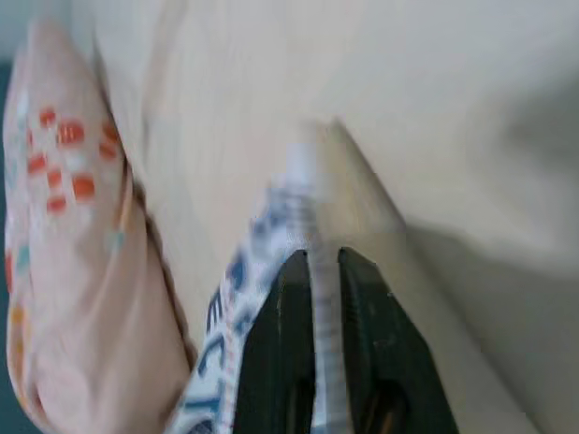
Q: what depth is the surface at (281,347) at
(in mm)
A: 72 mm
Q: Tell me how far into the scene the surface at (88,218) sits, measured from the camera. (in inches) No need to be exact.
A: 17 in
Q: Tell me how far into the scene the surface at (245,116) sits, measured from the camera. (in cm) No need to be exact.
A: 20 cm
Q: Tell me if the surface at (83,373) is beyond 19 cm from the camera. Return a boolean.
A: true
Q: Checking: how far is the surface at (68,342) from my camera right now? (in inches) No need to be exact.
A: 13 in
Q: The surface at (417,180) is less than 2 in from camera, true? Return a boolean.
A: false
